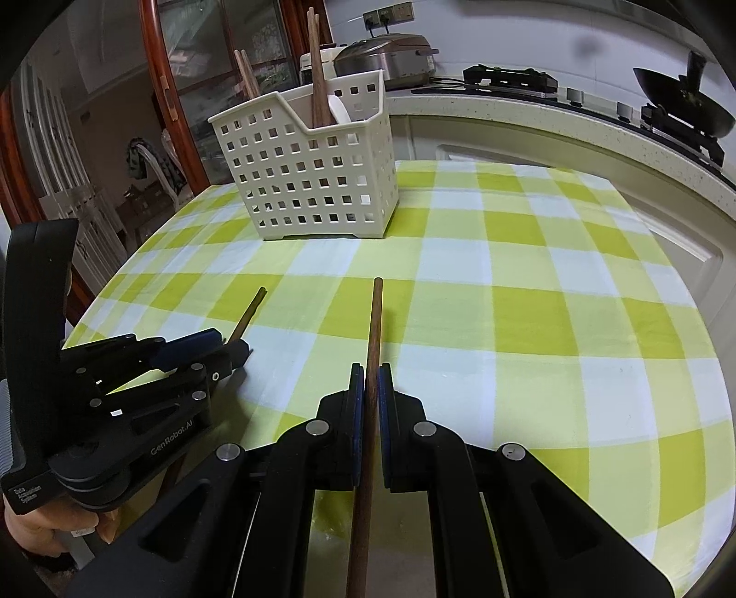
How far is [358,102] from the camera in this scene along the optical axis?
0.738 feet

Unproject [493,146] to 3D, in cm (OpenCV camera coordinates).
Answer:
(22.3, -28.6, 42.3)

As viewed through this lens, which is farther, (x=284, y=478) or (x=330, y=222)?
(x=330, y=222)

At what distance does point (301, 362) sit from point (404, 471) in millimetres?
119

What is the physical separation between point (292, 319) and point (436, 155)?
1.626 feet

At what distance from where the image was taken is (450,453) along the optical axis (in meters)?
0.068

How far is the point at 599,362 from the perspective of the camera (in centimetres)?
13.2

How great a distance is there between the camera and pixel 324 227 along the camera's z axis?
259mm

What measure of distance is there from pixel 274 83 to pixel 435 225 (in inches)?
54.75

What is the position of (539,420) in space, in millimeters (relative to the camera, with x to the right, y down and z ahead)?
(88, 61, 120)

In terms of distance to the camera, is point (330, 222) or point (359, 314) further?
point (330, 222)

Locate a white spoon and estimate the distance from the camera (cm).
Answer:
(341, 110), 21.9 cm

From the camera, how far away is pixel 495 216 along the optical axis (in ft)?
0.839

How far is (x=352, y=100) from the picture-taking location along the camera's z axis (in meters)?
0.224

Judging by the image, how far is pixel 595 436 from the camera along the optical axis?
104 millimetres

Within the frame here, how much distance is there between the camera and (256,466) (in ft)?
0.222

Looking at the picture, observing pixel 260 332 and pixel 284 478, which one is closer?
pixel 284 478

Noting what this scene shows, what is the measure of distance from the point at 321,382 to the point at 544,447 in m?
0.130
